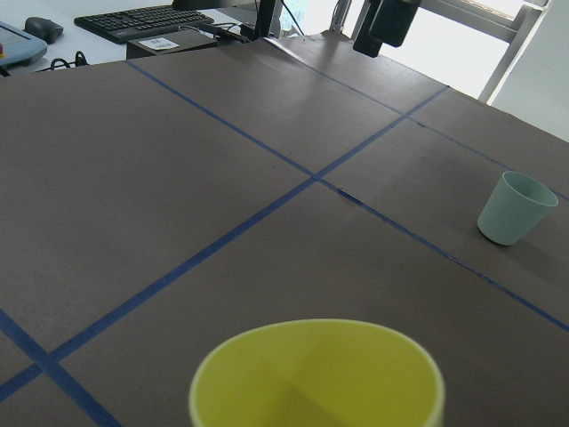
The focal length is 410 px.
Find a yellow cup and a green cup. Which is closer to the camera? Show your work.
Yellow cup: at (315, 373), depth ≈ 16.0 cm
Green cup: at (520, 200), depth ≈ 53.1 cm
Depths: 16.0 < 53.1
Closer to the camera: yellow cup
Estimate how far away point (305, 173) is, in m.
0.58
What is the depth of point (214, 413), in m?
0.13
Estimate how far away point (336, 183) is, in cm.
58.2
